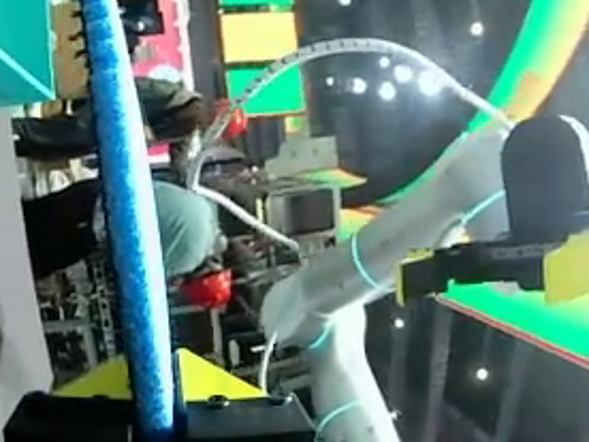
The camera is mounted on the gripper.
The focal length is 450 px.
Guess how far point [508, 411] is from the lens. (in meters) 4.8 m.
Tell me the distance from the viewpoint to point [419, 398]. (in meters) 6.3 m.
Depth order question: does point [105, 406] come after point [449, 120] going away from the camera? No.
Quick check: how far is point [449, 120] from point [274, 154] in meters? 2.9 m.
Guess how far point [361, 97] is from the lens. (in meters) 6.8 m.
